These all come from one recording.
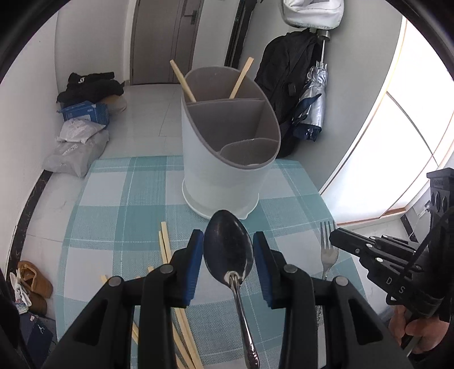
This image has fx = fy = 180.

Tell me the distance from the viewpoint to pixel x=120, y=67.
approximately 1443 mm
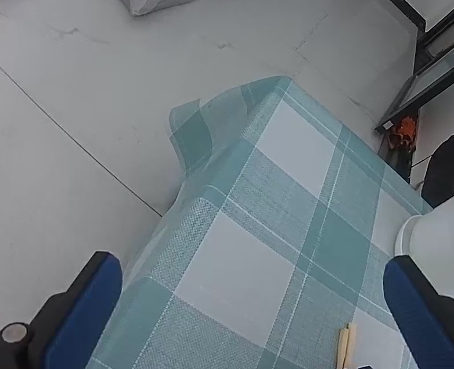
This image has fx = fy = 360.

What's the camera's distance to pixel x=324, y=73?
approximately 1165 mm
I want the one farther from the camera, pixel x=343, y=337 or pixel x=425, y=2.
pixel x=425, y=2
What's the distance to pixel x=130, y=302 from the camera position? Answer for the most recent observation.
approximately 196 mm
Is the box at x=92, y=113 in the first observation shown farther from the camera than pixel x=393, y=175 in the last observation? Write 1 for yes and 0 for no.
1
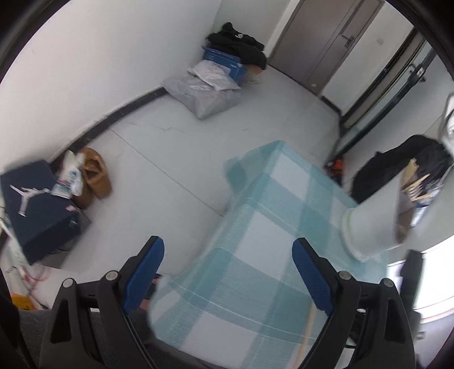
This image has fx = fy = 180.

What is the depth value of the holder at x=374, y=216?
approximately 206 mm
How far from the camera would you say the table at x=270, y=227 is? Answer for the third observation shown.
approximately 228 mm
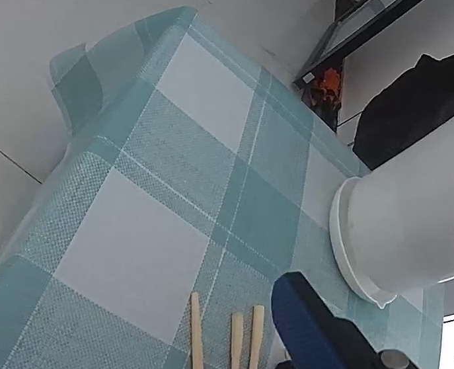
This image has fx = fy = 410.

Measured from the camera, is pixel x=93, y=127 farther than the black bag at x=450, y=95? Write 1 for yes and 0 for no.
0
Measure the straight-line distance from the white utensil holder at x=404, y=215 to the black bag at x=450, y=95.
approximately 378 mm
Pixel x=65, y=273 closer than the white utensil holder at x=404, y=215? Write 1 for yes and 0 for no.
1
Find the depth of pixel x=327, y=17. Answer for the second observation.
approximately 1379 mm
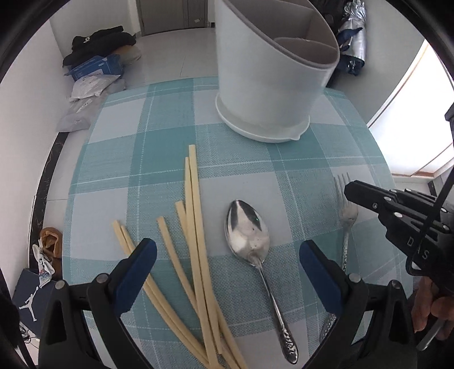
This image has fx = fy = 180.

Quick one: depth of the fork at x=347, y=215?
approximately 145 mm
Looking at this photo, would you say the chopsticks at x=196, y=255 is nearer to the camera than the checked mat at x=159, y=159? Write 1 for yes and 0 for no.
1
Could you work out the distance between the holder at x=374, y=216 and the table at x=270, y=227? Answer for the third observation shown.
approximately 184 mm
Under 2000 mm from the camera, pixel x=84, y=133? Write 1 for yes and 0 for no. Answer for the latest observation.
1
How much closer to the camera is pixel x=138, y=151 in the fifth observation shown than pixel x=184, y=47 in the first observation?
1415 mm
